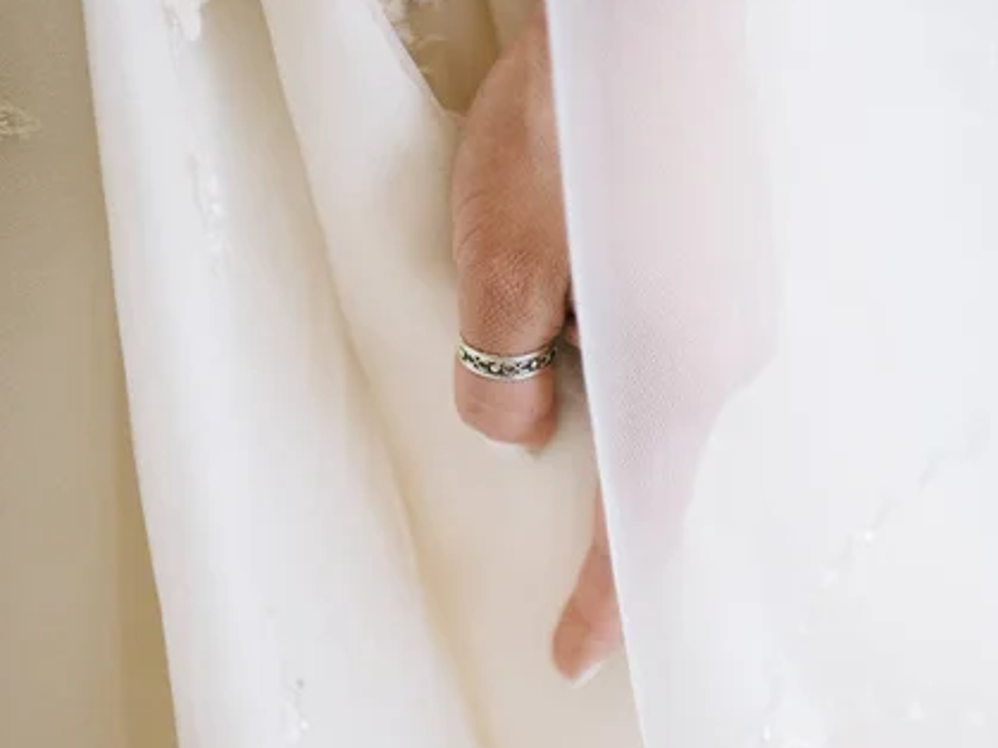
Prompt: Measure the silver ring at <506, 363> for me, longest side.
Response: 2.0 centimetres.

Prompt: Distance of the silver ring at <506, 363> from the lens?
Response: 32.0 centimetres.

